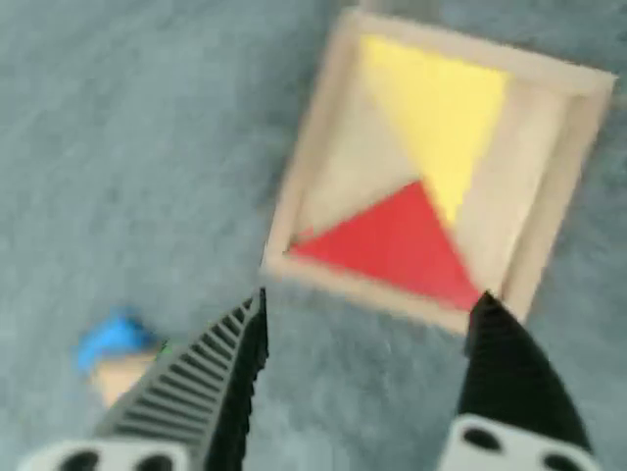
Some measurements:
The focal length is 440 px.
When you look at this picture and think about how far things are from the camera, which would you say is nearer, the large yellow triangle at x=441, y=98 or pixel x=47, y=197?
large yellow triangle at x=441, y=98
Depth to pixel x=87, y=33, please. (in centimeters) Number only.
21.9
distance from the large yellow triangle at x=441, y=98 to pixel x=278, y=80 in centimeters? Number only.
7.4
